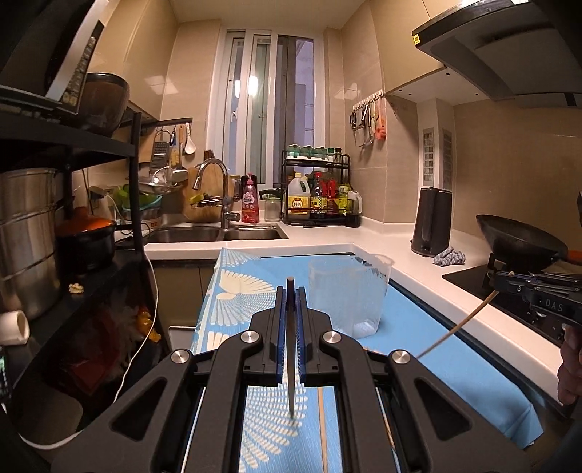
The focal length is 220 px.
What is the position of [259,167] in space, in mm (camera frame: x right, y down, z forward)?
(-213, -452, 1417)

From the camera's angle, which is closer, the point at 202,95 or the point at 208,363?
the point at 208,363

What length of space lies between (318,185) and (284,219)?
0.272 meters

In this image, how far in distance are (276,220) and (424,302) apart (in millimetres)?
986

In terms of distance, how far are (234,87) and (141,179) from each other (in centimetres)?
87.6

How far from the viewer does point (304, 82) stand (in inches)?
51.72

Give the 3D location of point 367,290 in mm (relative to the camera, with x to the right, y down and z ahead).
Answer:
(134, 95, 371)

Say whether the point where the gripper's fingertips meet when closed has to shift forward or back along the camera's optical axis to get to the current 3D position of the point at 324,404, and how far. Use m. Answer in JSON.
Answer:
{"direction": "forward", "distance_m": 0.114}

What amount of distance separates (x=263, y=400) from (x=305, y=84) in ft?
5.542

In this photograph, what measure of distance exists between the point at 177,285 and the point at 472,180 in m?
1.394

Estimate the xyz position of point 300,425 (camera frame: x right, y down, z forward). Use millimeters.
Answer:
(11, 241, 209)

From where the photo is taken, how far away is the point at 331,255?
2.809 feet

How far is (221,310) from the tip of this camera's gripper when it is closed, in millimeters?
383

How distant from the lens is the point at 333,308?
36.5 centimetres

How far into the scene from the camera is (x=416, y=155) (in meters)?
0.979

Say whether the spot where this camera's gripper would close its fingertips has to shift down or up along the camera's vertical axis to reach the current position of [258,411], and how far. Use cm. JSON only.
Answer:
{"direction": "down", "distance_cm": 19.7}

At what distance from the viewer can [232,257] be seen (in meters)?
0.733

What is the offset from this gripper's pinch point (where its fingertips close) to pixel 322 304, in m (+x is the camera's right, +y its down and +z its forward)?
(0.052, 0.079, 0.229)

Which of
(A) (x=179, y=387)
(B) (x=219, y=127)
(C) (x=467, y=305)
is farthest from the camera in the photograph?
(B) (x=219, y=127)

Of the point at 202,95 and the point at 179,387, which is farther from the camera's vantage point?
the point at 202,95

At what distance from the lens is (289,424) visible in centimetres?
21.1

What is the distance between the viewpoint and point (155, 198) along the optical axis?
3.400 feet

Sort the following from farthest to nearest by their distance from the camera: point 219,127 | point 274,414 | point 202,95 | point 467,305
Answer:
1. point 219,127
2. point 202,95
3. point 467,305
4. point 274,414

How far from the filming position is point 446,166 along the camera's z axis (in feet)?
2.861

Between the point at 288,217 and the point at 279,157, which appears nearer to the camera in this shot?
the point at 288,217

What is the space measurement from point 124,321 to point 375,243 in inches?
41.77

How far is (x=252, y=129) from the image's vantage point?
1.350 meters
